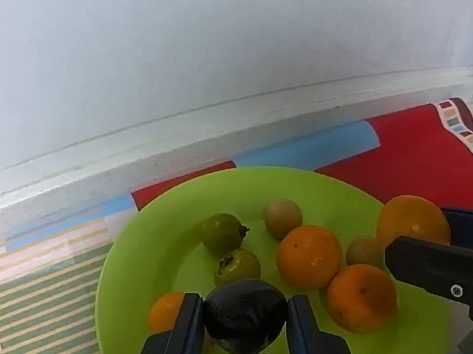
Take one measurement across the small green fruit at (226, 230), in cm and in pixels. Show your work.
Physical span ≈ 2.8 cm
Edges: (202, 243), (241, 223)
Apparent span = √((241 − 202)² + (243 − 223)²) = 44 px
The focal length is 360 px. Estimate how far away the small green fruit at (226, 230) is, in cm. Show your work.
Distance = focal length × physical span ÷ apparent span = 360 × 2.8 ÷ 44 = 22.9 cm
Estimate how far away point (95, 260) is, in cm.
23.0
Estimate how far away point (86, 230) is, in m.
0.24
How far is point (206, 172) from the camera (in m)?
0.28
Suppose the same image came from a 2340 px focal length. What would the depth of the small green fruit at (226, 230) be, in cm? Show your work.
Distance = focal length × physical span ÷ apparent span = 2340 × 2.8 ÷ 44 = 148.9 cm
